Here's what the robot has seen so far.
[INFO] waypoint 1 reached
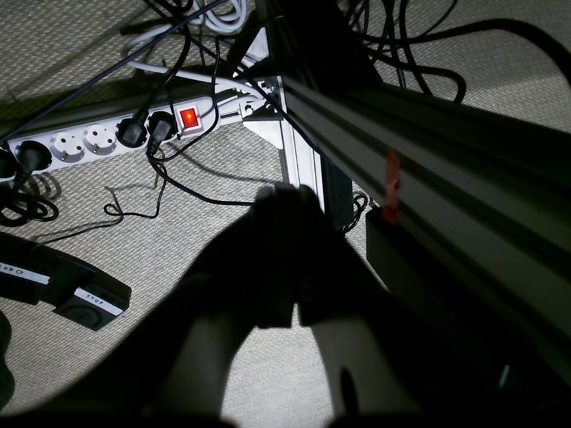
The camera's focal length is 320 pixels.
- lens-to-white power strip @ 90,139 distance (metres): 0.42
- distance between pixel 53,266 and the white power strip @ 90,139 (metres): 0.30
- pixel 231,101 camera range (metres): 0.44
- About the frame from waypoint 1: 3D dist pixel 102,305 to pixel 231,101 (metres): 0.47
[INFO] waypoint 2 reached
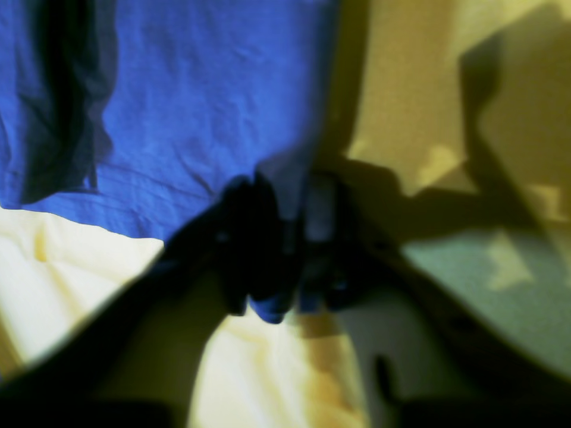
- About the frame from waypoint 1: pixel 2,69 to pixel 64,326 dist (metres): 0.50
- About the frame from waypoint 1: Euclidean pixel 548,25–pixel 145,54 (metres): 0.71
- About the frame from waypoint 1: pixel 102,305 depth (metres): 0.62
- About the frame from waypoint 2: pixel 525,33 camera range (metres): 0.07
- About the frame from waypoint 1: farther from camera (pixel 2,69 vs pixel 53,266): pixel 53,266
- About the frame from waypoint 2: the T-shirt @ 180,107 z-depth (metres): 0.13
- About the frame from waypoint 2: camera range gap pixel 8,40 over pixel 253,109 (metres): 0.05
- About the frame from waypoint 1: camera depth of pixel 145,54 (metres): 0.45
